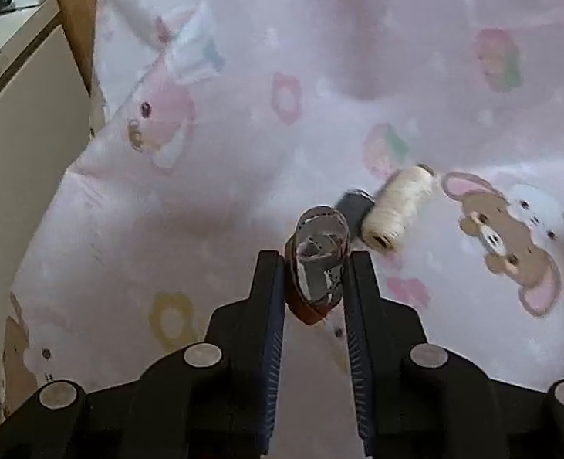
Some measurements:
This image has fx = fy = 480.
How far away does the point at [344, 187] sit from the point where this was shot? [m] 0.257 metres, roughly.
Estimate the depth separation of the point at [461, 135] relative to the small spool seen at [317, 268]. [m] by 0.122 metres
How far away does the point at [287, 70] sit from the point where this was shot? [m] Maybe 0.230 metres.
